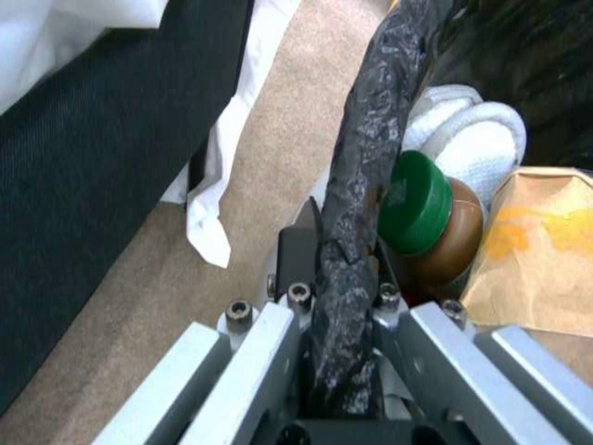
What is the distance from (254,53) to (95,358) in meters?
0.346

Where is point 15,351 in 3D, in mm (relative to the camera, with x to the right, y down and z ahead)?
(-162, 56, 174)

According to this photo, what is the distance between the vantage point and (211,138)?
397 millimetres

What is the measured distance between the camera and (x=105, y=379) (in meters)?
0.370

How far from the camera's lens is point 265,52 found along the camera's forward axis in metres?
0.382

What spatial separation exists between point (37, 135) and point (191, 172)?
0.306m

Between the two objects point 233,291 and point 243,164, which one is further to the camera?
point 243,164

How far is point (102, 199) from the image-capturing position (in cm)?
19.0

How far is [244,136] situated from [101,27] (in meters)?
0.430

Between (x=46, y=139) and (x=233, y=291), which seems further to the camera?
(x=233, y=291)

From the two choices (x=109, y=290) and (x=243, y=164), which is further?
(x=243, y=164)

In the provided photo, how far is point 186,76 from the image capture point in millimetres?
226

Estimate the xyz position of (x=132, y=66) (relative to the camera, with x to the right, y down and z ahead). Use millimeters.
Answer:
(-90, -64, 165)

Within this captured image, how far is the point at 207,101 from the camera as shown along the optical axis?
0.282 metres

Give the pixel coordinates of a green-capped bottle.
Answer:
(427, 216)

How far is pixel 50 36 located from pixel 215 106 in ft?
0.626

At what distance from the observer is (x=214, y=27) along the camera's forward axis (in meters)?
0.232

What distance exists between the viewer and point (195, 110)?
26.7 centimetres
